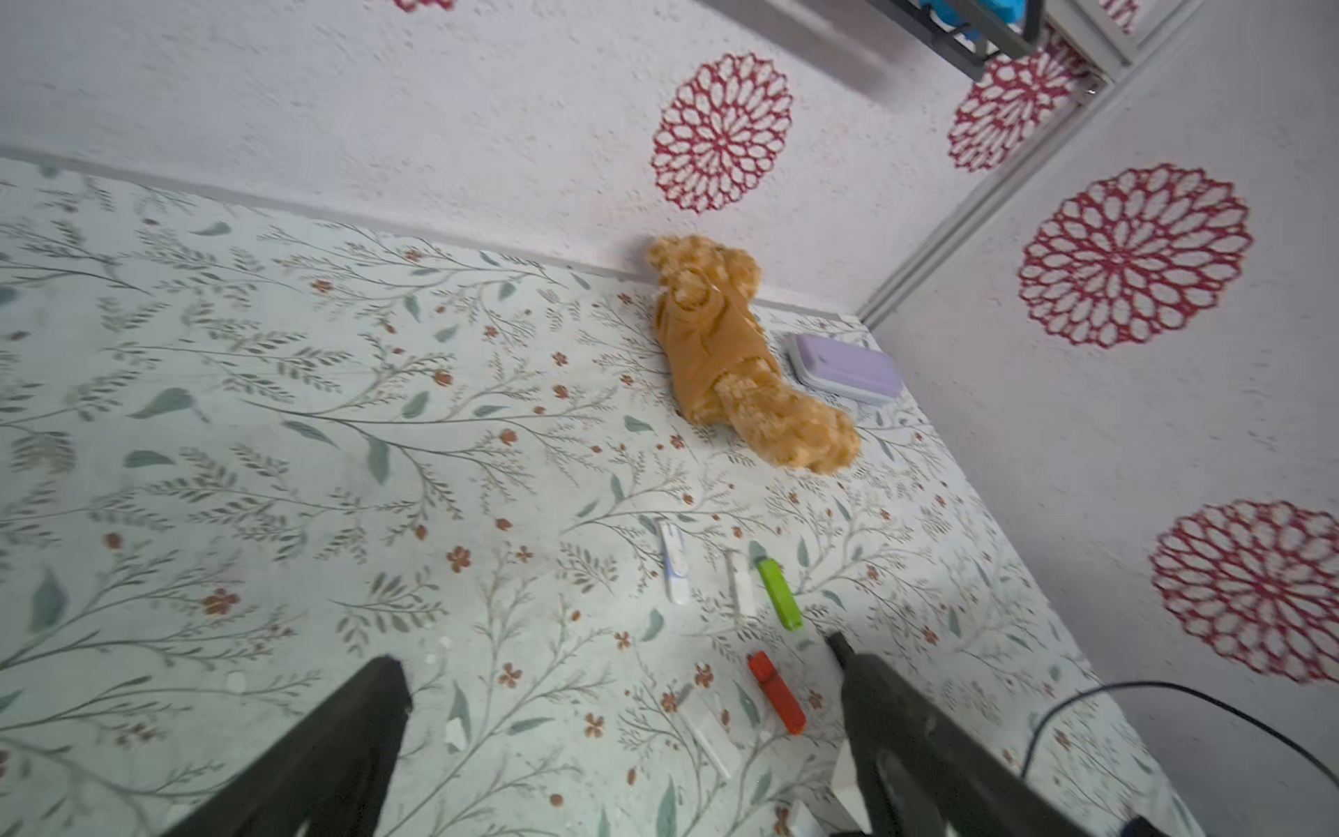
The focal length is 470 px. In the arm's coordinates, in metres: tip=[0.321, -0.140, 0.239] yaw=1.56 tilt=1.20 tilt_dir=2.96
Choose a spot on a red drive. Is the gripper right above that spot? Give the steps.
Red drive: pixel (778, 690)
Going straight down, the gripper lands at: (466, 778)
Offset right in the image ≈ 0.230 m
Offset up in the image ≈ 0.059 m
Image right, in the arm's axes = (cos(yaw), sin(yaw)) = (cos(1.56), sin(1.56)) = (0.011, 1.000)
Image up, in the arm's axes = (-sin(yaw), cos(yaw)) = (-1.000, 0.011)
Move = offset right × image right + offset up × image up = 0.230 × (0.011, 1.000) + 0.059 × (-1.000, 0.011) = (-0.056, 0.231) m
Goal = tip + move = (0.321, -0.140) + (-0.056, 0.231) = (0.265, 0.091) m
Distance to move = √((-0.056)² + 0.231²) = 0.238 m
Lined up (within 0.02 m)? 0.238 ≥ 0.02, so no
